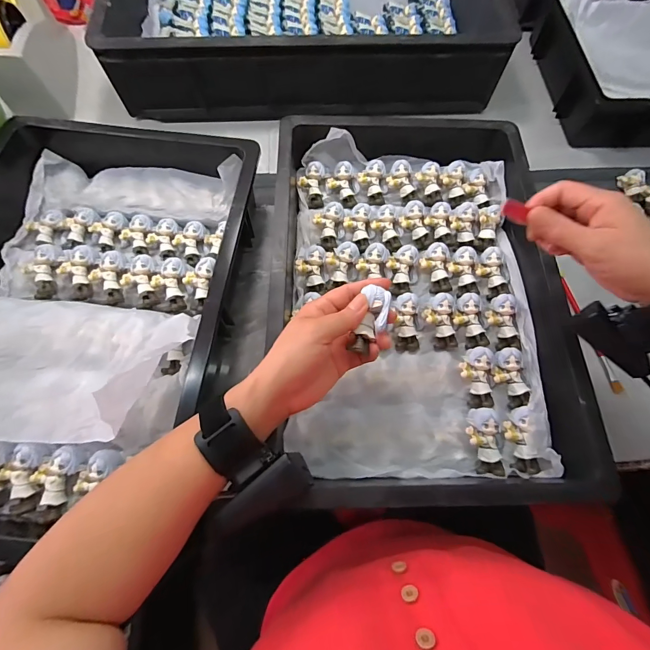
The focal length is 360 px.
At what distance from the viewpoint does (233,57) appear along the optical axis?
19.10 inches

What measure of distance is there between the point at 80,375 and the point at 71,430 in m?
0.05

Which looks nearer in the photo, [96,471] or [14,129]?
[96,471]

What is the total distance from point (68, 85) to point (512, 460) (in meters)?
0.81

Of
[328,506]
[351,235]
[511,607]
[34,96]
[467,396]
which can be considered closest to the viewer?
[511,607]

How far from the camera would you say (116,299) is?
42.0 cm

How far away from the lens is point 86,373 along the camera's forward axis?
1.225ft

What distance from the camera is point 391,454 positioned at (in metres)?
0.37

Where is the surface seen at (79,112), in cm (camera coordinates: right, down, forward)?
(-38.4, -33.6, 57.1)

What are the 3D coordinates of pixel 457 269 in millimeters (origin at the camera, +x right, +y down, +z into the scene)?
(162, -68, 428)

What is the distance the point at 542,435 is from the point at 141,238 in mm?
507

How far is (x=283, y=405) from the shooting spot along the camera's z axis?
28.1 centimetres

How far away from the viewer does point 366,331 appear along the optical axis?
0.31m

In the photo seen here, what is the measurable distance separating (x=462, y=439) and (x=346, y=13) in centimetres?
71.4

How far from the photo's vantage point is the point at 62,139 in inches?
18.36

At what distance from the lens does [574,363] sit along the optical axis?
1.125 ft

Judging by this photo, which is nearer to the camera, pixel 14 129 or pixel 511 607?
pixel 511 607

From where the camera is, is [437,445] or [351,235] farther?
[351,235]

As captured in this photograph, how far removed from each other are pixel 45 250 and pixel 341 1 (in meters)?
0.64

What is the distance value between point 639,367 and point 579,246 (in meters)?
0.12

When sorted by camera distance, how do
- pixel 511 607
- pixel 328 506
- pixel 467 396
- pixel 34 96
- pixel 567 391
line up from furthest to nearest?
1. pixel 34 96
2. pixel 467 396
3. pixel 567 391
4. pixel 328 506
5. pixel 511 607

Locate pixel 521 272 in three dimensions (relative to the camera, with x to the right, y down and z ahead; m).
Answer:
(0.241, -0.065, 0.427)

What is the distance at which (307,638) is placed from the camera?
0.788 ft
